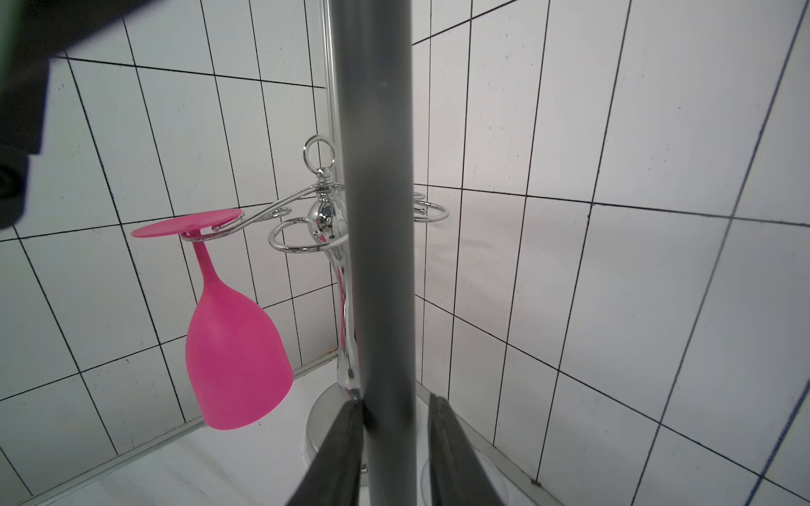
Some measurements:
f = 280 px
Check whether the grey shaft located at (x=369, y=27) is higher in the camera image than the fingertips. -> Yes
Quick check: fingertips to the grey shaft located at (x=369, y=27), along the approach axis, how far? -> 0.012 meters
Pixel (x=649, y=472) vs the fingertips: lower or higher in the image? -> Lower
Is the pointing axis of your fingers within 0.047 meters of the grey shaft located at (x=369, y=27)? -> No
